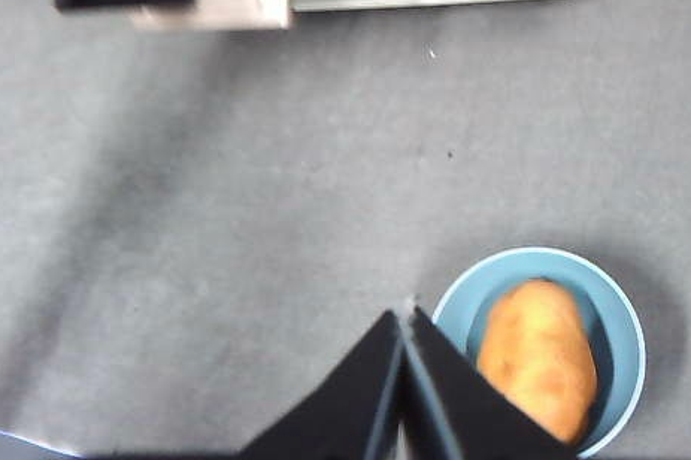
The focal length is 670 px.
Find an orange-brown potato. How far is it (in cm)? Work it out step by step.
Pixel: (535, 357)
Endpoints: (493, 308), (596, 392)
Apparent size = sqrt((596 - 493)^2 + (392 - 308)^2) = 133 px
Actual size: about 7.1 cm
Distance from the camera = focal length * actual size / apparent size = 670 * 7.1 / 133 = 35.8 cm
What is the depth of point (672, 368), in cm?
39.2
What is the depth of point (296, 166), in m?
0.555
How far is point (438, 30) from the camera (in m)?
0.561
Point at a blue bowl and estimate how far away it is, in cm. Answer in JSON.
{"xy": [611, 320], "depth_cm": 38.1}
